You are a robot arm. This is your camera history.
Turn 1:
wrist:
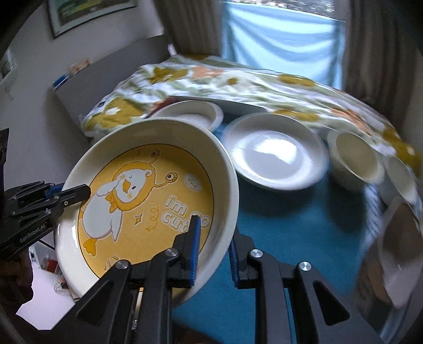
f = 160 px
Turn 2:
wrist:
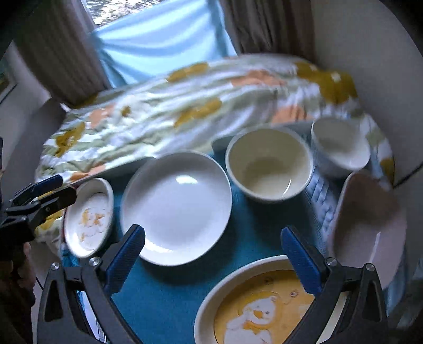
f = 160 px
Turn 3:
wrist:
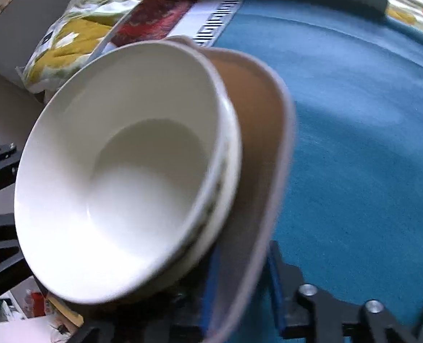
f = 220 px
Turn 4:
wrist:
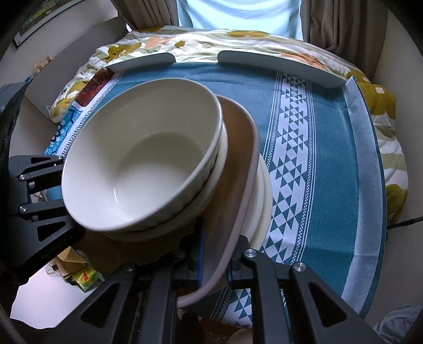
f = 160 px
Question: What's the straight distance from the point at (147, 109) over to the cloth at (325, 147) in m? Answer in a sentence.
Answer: The distance of the point at (147, 109) from the cloth at (325, 147) is about 0.224 metres.

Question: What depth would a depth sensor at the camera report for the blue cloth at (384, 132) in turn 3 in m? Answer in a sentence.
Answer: The depth at the blue cloth at (384, 132) in turn 3 is 0.122 metres.

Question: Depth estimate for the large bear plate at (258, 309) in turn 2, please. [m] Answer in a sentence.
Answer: Judging by eye, the large bear plate at (258, 309) in turn 2 is 0.147 metres from the camera.

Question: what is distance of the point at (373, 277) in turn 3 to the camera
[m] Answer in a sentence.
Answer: The depth at the point at (373, 277) in turn 3 is 0.097 metres.

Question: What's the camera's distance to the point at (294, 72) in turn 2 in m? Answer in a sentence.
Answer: The range from the camera to the point at (294, 72) in turn 2 is 0.679 metres.

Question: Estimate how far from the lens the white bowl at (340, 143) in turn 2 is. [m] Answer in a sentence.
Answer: In camera coordinates, the white bowl at (340, 143) in turn 2 has a depth of 0.224 metres.

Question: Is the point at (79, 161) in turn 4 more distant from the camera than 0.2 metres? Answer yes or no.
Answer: no

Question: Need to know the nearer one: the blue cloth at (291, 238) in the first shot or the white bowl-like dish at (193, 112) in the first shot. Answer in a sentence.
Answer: Of the blue cloth at (291, 238) in the first shot and the white bowl-like dish at (193, 112) in the first shot, the shallower in depth is the blue cloth.

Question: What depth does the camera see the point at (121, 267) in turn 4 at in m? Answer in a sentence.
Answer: Judging by eye, the point at (121, 267) in turn 4 is 0.064 metres from the camera.

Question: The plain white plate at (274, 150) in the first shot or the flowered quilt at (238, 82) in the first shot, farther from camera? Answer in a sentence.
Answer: Comparing the flowered quilt at (238, 82) in the first shot and the plain white plate at (274, 150) in the first shot, the more distant object is the flowered quilt.

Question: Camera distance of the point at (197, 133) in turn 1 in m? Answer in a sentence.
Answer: The point at (197, 133) in turn 1 appears at a camera distance of 0.138 metres.

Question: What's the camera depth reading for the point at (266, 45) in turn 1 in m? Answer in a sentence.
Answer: Along the camera's viewing axis, the point at (266, 45) in turn 1 is 0.966 metres out.

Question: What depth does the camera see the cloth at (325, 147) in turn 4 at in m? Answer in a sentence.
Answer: The distance between the lens and the cloth at (325, 147) in turn 4 is 0.183 metres.

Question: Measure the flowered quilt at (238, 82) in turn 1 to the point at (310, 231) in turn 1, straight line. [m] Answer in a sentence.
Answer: The direct distance between the flowered quilt at (238, 82) in turn 1 and the point at (310, 231) in turn 1 works out to 0.900 metres.

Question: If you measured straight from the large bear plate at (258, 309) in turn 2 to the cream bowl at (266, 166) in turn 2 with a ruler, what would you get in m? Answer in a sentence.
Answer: The 3D distance between the large bear plate at (258, 309) in turn 2 and the cream bowl at (266, 166) in turn 2 comes to 0.203 metres.

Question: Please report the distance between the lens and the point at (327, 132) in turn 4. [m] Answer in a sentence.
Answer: The point at (327, 132) in turn 4 lies at roughly 0.192 metres from the camera.

